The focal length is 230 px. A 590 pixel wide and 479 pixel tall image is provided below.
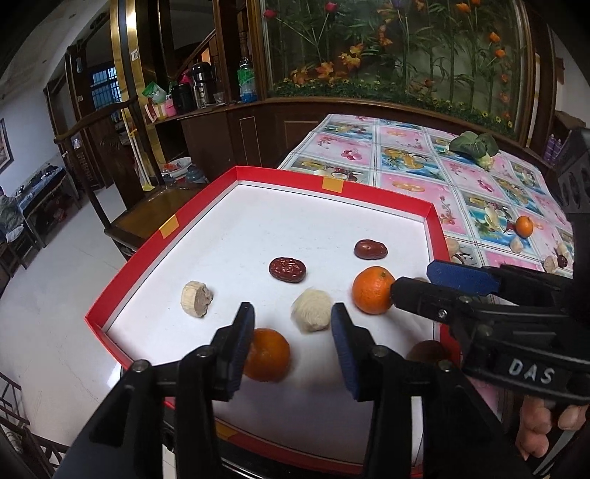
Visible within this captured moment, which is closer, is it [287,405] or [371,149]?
[287,405]

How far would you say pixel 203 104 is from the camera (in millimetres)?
1364

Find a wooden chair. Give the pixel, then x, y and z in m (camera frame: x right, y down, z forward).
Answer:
[111,147], at (-0.788, -0.441, 0.677)

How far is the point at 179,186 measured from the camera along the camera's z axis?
3.112ft

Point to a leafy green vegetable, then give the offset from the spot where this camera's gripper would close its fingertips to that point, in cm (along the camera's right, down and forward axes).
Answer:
(474, 146), offset (44.3, -28.7, 24.8)

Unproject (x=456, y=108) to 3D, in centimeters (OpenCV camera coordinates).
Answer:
(99.8, -86.0, 91.3)

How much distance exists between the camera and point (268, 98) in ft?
4.032

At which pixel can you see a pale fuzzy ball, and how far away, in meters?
(311, 310), 0.138 meters

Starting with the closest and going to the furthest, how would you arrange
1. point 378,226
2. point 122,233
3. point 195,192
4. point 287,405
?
point 287,405 → point 378,226 → point 122,233 → point 195,192

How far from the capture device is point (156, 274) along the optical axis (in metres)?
0.196

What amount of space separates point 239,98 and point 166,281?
1.523m

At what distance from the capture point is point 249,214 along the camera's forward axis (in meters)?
0.254

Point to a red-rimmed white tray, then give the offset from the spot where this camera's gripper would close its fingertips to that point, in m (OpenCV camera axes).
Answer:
(258, 173), offset (-0.045, -0.135, 0.158)

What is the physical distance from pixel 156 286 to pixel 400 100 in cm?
147.4

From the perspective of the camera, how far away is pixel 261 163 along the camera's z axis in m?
1.523

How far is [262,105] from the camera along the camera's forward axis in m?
1.236

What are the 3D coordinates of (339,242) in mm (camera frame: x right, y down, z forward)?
(44, -6, 214)

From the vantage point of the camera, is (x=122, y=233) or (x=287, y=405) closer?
(x=287, y=405)

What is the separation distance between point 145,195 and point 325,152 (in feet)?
3.072

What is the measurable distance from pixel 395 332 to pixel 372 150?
15.63 inches

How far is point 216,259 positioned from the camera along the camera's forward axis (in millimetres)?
206

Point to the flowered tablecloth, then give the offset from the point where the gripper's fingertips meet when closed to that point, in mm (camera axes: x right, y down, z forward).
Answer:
(406,162), offset (220, -203, 249)
